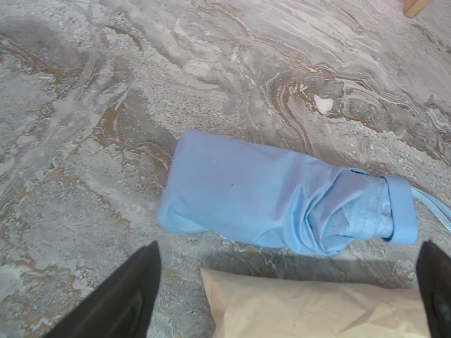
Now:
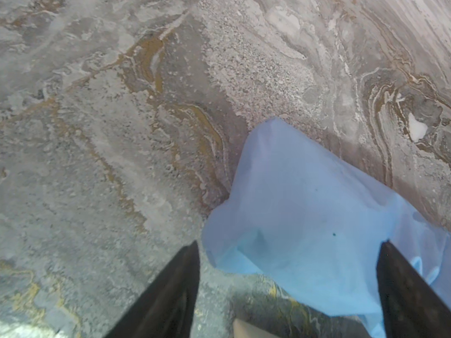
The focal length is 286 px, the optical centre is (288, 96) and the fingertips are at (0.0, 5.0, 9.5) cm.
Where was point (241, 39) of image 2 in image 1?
[169, 90]
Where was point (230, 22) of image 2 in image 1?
[159, 82]
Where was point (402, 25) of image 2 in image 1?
[292, 36]
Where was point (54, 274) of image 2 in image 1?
[81, 268]
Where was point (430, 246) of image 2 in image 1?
[321, 177]
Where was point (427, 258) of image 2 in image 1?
[315, 185]
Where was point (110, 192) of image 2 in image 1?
[104, 211]
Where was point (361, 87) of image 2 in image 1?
[268, 90]
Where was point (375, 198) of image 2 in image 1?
[270, 158]
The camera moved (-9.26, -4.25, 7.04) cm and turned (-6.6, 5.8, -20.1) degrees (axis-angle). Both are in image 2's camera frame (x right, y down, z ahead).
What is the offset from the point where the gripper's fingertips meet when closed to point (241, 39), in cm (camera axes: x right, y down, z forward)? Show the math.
In image 1: (169, 90)
Lens distortion: small
Corrected for the turn = (169, 90) rotated by (6.6, -5.8, 20.1) degrees = (148, 8)
Disparity in x = 148 - 241 = -93 px
Pixels from centre = 148 - 288 = -140 px
Depth = (focal length × move right - pixels from centre × move ahead) / disparity = (286 × (-9.26) - (-140) × 7.04) / (-93) = (-2648.36 - (-985.6)) / (-93) = -1662.76 / (-93) = 17.9 cm
Right of the camera ≈ -2.9 cm
Down from the camera ≈ -3.3 cm
Offset = (right, down, depth) - fingertips = (-2.9, -3.3, 17.9) - (0.0, 5.0, 9.5) = (-2.9, -8.3, 8.4) cm
Between the fingers? no
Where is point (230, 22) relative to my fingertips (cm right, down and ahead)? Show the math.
In image 1: (159, 82)
Lens distortion: small
Corrected for the turn = (159, 82) rotated by (6.6, -5.8, 20.1) degrees = (139, -5)
Disparity in x = 139 - 230 = -91 px
Pixels from centre = 139 - 288 = -149 px
Depth = (focal length × move right - pixels from centre × move ahead) / disparity = (286 × (-9.26) - (-149) × 7.04) / (-91) = (-2648.36 - (-1048.96)) / (-91) = -1599.4 / (-91) = 17.6 cm
Right of the camera ≈ -3.5 cm
Down from the camera ≈ -4.3 cm
Offset = (right, down, depth) - fingertips = (-3.5, -4.3, 17.6) - (0.0, 5.0, 9.5) = (-3.5, -9.3, 8.1) cm
Between the fingers? no
